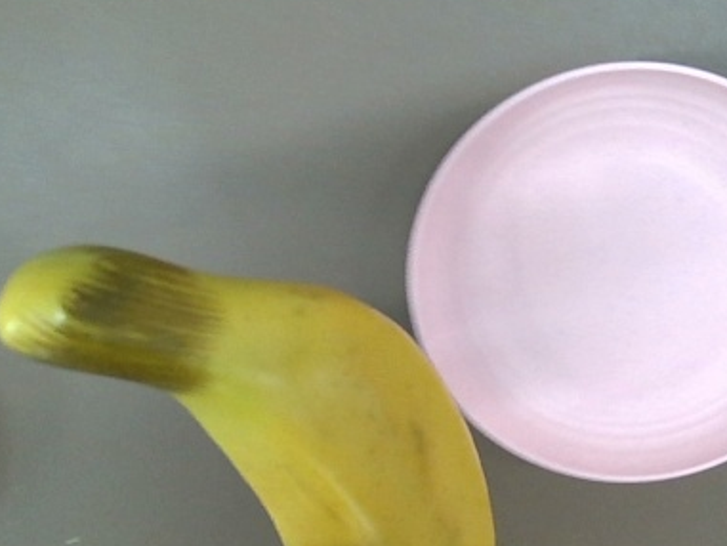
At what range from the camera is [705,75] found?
294 millimetres

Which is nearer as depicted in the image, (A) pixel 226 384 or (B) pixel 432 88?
(A) pixel 226 384

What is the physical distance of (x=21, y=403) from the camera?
49.1cm

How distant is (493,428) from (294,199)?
155 millimetres

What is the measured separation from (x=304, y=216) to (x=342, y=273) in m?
0.035

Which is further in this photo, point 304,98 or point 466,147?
point 304,98

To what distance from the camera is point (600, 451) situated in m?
0.355

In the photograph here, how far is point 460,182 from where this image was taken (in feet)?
1.121

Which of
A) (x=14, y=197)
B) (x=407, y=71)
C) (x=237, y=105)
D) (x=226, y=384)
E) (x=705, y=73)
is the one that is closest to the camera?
(x=226, y=384)

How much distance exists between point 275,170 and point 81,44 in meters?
0.120

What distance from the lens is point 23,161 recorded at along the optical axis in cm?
43.7

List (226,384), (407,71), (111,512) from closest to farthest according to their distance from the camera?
(226,384)
(407,71)
(111,512)

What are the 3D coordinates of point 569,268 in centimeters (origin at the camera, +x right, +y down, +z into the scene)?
(9.7, -0.2, 34.2)

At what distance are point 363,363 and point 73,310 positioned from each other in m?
0.049

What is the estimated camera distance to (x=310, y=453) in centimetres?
13.0

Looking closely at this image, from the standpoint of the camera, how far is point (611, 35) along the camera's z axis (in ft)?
1.054

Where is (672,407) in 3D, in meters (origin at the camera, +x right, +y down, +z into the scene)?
(0.150, 0.065, 0.341)

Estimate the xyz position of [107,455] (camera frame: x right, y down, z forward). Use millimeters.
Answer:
(-163, 117, 481)

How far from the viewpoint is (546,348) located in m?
0.355

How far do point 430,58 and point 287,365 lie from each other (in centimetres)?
25.3

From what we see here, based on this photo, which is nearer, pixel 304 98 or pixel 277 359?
pixel 277 359

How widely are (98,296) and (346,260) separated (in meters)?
0.273

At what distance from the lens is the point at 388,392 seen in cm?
13.6
